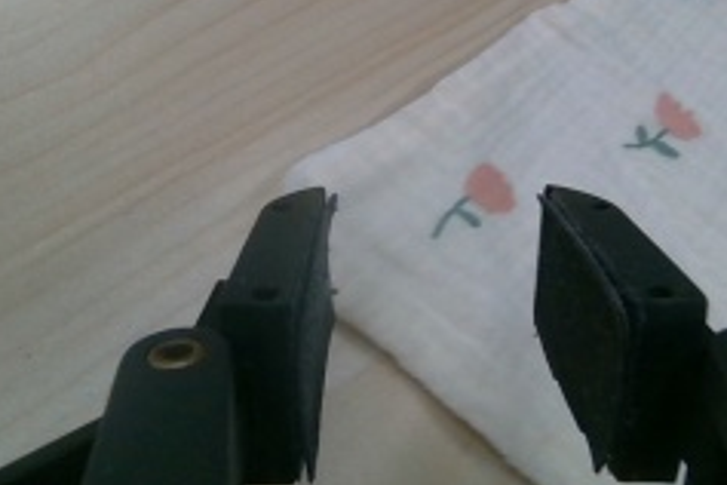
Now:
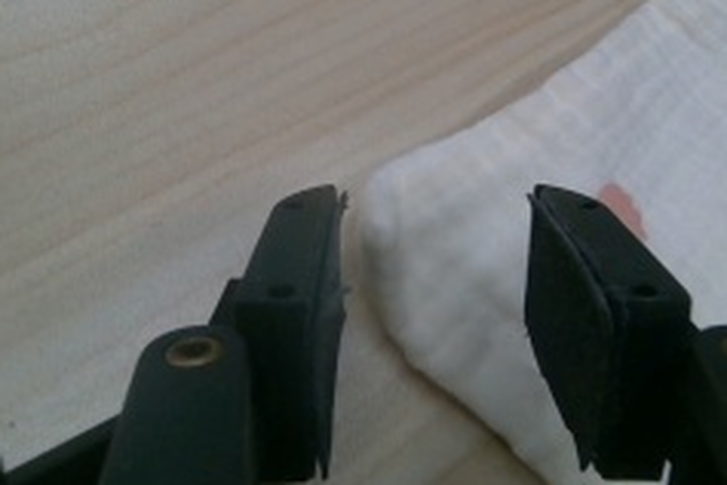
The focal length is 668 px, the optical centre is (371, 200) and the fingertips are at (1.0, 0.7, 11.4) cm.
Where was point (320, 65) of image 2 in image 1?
[253, 86]
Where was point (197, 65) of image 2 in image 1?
[155, 92]
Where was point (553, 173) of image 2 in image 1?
[437, 159]
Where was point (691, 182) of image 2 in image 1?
[559, 160]
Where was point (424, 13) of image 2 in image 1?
[339, 37]
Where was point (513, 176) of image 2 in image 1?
[404, 163]
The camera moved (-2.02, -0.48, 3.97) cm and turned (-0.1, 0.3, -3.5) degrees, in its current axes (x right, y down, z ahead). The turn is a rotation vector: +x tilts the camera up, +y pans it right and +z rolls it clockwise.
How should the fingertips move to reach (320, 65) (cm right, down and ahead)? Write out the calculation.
In image 1: (253, 86)
Lens distortion: small
Without the rotation = (253, 86) rotated by (0.1, -0.3, 3.5) degrees = (257, 78)
Shift in x = 257 − 320 = -63 px
Pixels from centre = 257 − 371 = -114 px
Depth = (focal length × move right − pixels from centre × move ahead) ÷ shift = (668 × (-2.02) − (-114) × 3.97) ÷ (-63) = (-1349.36 − (-452.58)) ÷ (-63) = -896.78 ÷ (-63) = 14.2 cm
Right of the camera = (x − centre x) × depth ÷ focal length = (320 − 371) × 14.2 ÷ 668 = -1.1 cm
Down from the camera = (y − centre y) × depth ÷ focal length = (65 − 200) × 14.2 ÷ 668 = -2.9 cm
From the fingertips = (right, down, depth) − fingertips = (-1.1, -2.9, 14.2) − (1.0, 0.7, 11.4) = (-2.1, -3.6, 2.8) cm
If I closed now, would that point be between the fingertips? no
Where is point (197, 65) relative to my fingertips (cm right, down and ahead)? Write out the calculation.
In image 1: (155, 92)
Lens distortion: small
Without the rotation = (155, 92) rotated by (0.1, -0.3, 3.5) degrees = (158, 78)
Shift in x = 158 − 197 = -39 px
Pixels from centre = 158 − 371 = -213 px
Depth = (focal length × move right − pixels from centre × move ahead) ÷ shift = (668 × (-2.02) − (-213) × 3.97) ÷ (-39) = (-1349.36 − (-845.61)) ÷ (-39) = -503.75 ÷ (-39) = 12.9 cm
Right of the camera = (x − centre x) × depth ÷ focal length = (197 − 371) × 12.9 ÷ 668 = -3.4 cm
Down from the camera = (y − centre y) × depth ÷ focal length = (65 − 200) × 12.9 ÷ 668 = -2.6 cm
From the fingertips = (right, down, depth) − fingertips = (-3.4, -2.6, 12.9) − (1.0, 0.7, 11.4) = (-4.4, -3.3, 1.5) cm
If I closed now, would that point be between the fingertips? no
